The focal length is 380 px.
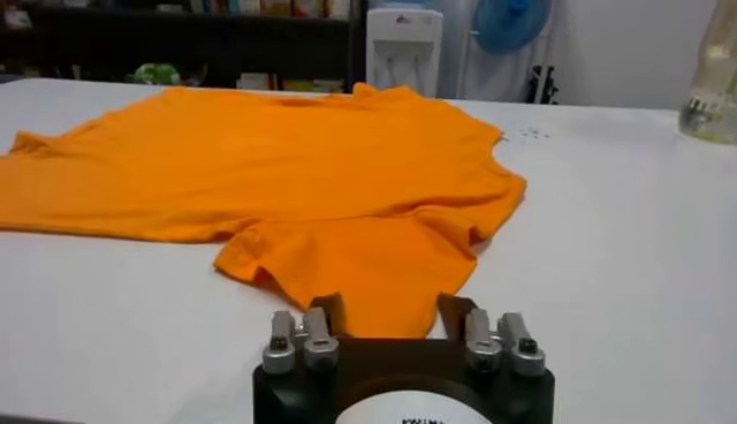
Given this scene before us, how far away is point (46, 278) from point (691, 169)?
2.007 ft

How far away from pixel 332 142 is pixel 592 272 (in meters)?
0.313

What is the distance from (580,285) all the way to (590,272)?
0.063 feet

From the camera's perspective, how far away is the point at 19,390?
0.182 m

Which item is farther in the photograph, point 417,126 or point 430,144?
point 417,126

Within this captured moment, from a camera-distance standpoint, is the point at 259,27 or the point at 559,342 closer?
the point at 559,342

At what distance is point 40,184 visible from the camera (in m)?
0.348

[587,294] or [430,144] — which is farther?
[430,144]

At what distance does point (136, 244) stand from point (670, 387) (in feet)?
1.150

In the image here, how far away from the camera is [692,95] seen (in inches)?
19.78

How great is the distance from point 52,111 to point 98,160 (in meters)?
0.255

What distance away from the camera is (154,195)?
0.344 m

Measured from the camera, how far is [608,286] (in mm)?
257

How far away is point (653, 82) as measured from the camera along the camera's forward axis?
176.9 cm

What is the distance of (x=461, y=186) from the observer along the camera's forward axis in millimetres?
364

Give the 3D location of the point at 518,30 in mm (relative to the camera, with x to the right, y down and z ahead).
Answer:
(533, -681, 1367)

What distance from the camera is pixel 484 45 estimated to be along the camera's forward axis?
1.530m

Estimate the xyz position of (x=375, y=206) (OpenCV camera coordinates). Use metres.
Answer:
(0.003, -0.010, 0.331)

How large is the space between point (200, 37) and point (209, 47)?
0.059 m

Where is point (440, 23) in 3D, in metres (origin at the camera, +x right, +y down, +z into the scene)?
(0.262, -0.745, 1.445)

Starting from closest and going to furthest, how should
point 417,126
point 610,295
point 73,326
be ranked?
point 73,326
point 610,295
point 417,126

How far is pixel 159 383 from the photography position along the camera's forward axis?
0.187 meters

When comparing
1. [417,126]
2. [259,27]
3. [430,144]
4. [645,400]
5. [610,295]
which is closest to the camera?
[645,400]
